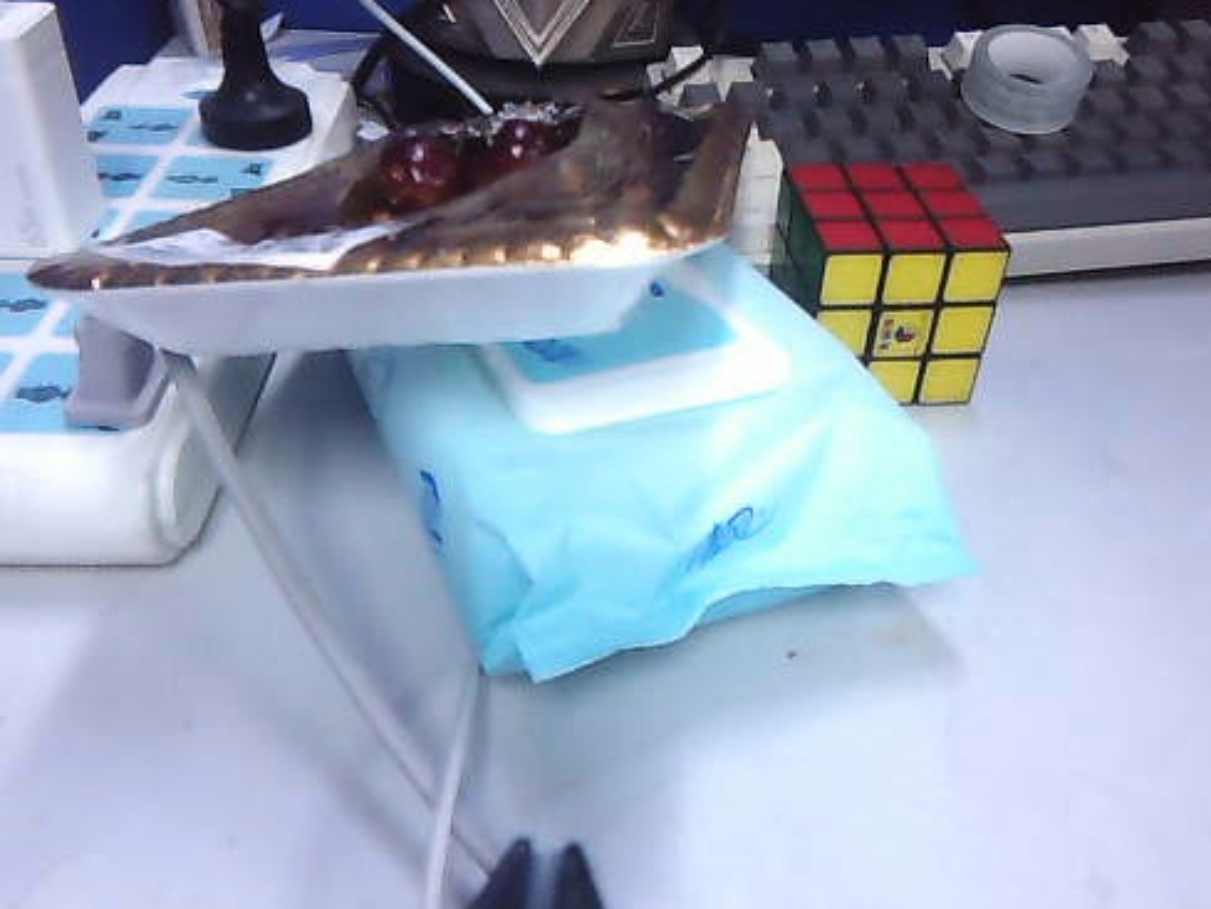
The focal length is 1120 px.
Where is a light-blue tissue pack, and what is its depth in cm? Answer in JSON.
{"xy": [593, 546], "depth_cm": 24.4}
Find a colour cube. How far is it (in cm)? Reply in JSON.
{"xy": [890, 251], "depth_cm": 31.8}
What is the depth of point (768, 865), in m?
0.23
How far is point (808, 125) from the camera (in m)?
0.44
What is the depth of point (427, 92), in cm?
49.4
